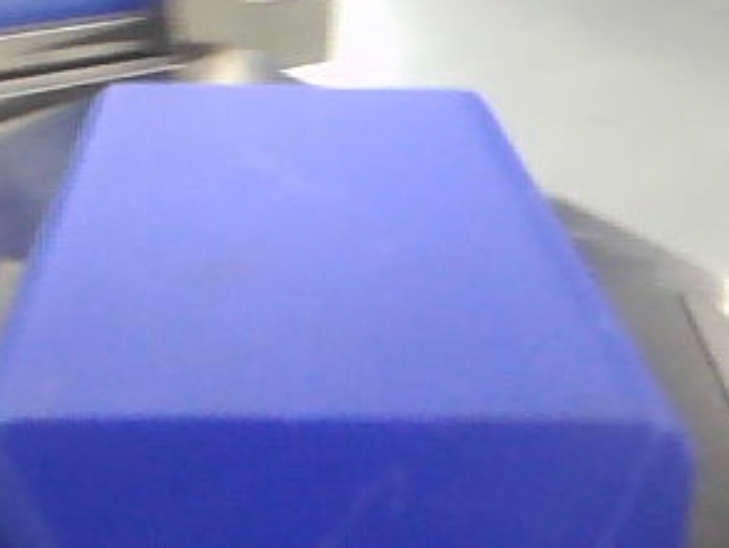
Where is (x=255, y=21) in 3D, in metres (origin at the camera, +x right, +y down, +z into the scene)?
(-0.087, -0.201, 0.965)

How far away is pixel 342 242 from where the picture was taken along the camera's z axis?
3.46 inches

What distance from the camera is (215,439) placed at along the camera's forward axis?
0.070 metres

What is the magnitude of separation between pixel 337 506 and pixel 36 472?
0.054 ft

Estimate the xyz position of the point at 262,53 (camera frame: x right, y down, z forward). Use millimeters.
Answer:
(-82, -178, 985)

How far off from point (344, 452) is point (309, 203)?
2.7 cm

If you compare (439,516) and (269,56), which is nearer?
(439,516)

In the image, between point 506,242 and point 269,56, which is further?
point 269,56

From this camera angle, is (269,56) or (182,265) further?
(269,56)

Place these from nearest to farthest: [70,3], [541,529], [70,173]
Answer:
[541,529] < [70,173] < [70,3]

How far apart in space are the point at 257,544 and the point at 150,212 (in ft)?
0.096

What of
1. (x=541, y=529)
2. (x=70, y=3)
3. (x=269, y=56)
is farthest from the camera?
(x=269, y=56)

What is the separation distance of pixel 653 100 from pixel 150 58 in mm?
1880

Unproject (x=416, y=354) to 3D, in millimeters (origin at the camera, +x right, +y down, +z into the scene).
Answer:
(3, 5, 76)

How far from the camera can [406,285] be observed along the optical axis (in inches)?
3.29

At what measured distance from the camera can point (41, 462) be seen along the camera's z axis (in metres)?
0.069

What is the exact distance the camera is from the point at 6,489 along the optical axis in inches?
2.69

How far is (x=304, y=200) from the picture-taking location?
0.093 metres

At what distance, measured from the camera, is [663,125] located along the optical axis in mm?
2523

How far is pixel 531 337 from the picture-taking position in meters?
0.078

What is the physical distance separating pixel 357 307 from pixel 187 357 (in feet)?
0.040

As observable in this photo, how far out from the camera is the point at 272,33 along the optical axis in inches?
38.86

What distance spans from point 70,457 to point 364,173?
0.124ft
